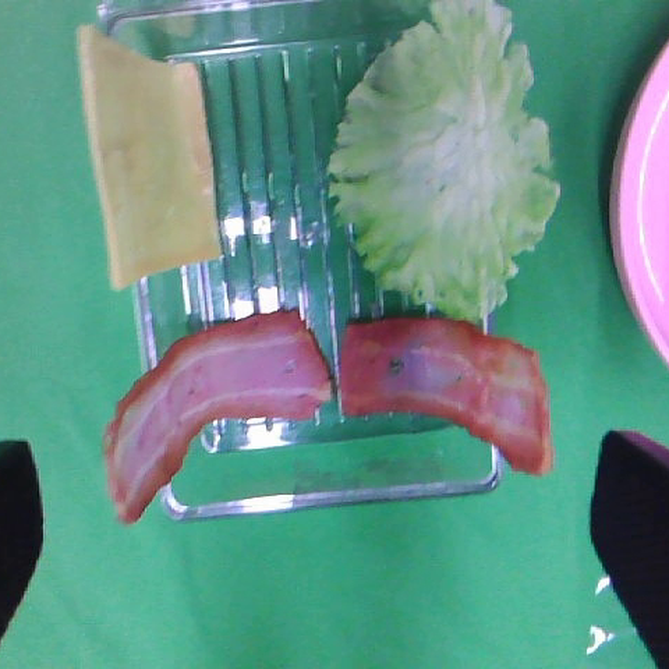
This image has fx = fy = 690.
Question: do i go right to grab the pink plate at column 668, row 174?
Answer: Yes.

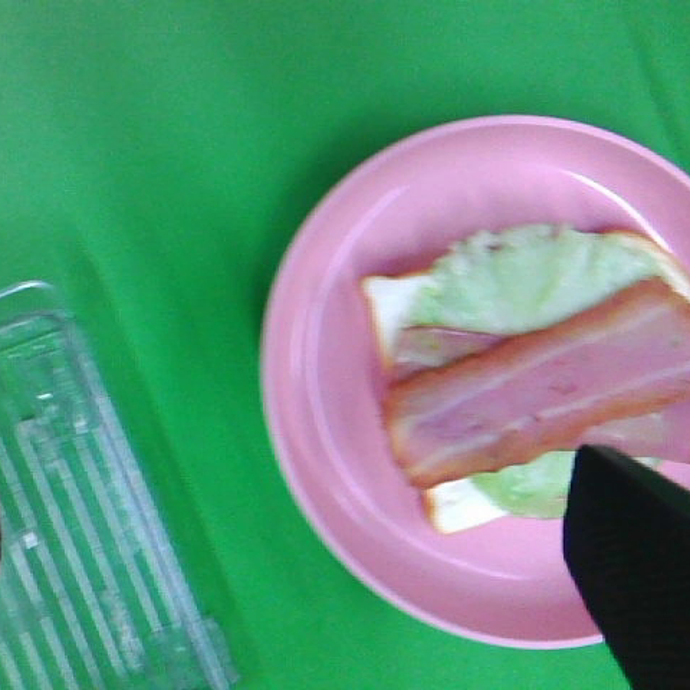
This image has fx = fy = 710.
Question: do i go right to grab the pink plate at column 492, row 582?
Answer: Yes.

